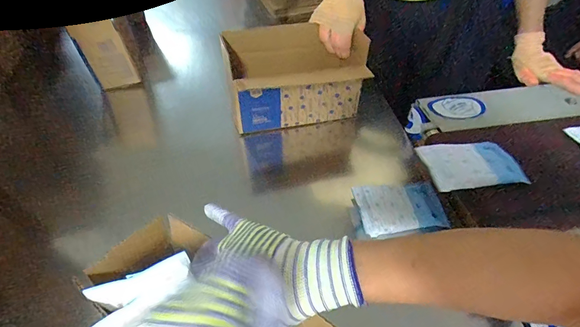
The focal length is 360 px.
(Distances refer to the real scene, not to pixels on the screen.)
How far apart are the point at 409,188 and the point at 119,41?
655mm

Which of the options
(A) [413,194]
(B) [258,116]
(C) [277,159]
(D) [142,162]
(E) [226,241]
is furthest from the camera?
(D) [142,162]

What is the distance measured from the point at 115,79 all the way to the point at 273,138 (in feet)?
1.282

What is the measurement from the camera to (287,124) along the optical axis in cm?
70.7

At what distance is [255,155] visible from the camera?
737mm

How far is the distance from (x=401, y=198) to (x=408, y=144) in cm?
19.6

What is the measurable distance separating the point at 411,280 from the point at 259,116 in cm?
47.6

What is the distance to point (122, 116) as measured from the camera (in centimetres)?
85.2

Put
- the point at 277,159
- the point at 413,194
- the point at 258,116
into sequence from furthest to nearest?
the point at 277,159
the point at 258,116
the point at 413,194

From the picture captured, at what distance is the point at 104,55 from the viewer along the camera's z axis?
0.765m

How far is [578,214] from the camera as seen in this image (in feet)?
1.857

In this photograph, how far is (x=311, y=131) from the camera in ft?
2.408

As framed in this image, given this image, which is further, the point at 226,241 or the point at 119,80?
the point at 119,80

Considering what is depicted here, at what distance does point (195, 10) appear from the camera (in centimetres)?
219.1

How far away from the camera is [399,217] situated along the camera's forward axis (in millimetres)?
533

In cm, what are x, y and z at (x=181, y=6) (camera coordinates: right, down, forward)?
(-66.2, -96.3, 218.2)

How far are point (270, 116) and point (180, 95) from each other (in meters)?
0.353

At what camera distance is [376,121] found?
94.9 cm

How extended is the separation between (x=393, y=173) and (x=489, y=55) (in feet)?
1.250

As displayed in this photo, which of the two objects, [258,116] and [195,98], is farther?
[195,98]

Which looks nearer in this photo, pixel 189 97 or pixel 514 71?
pixel 514 71

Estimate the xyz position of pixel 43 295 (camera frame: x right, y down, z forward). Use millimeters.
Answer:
(-441, 236, 637)

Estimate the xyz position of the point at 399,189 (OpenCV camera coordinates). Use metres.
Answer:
(0.173, 0.041, 0.561)
